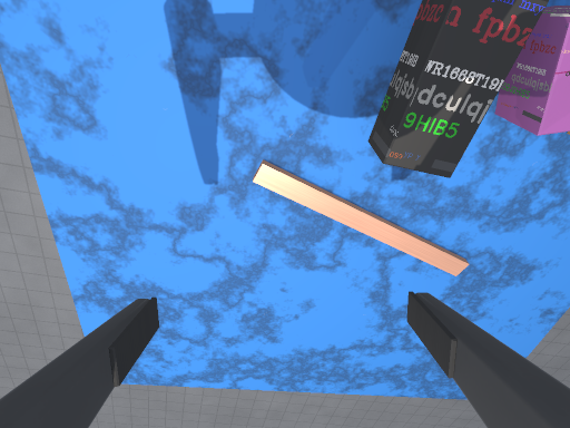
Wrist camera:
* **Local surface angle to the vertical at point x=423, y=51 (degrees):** 0
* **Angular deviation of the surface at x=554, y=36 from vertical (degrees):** 0
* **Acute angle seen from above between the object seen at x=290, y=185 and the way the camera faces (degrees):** 59
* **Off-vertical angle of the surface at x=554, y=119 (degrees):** 90
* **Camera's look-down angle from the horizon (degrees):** 57
